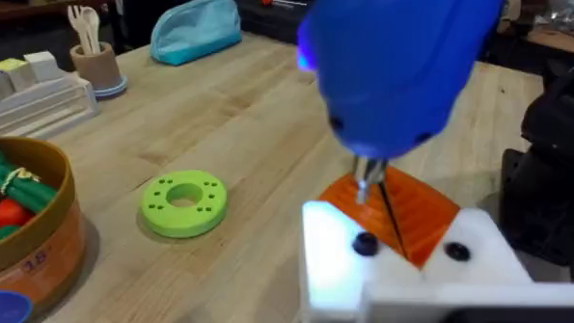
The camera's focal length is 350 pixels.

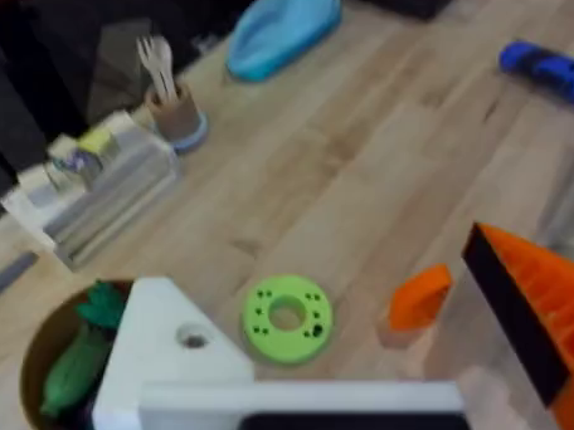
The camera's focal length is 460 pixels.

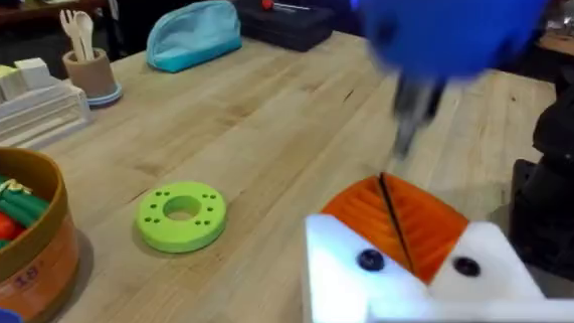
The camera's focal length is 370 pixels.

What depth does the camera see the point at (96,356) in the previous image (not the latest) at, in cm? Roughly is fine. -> roughly 38 centimetres
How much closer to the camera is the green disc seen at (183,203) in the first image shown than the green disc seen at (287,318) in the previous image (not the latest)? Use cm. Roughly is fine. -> 8 centimetres
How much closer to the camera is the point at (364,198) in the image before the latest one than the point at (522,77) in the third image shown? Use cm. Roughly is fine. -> 24 centimetres
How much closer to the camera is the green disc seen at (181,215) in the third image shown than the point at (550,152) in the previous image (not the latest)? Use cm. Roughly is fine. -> 20 centimetres
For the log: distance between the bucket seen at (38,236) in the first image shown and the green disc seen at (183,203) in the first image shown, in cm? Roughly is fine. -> roughly 16 centimetres
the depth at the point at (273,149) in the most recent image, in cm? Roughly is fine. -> roughly 50 centimetres
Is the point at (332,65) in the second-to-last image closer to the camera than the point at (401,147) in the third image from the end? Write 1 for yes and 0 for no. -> 0
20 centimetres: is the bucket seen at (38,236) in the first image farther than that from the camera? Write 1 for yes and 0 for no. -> 1
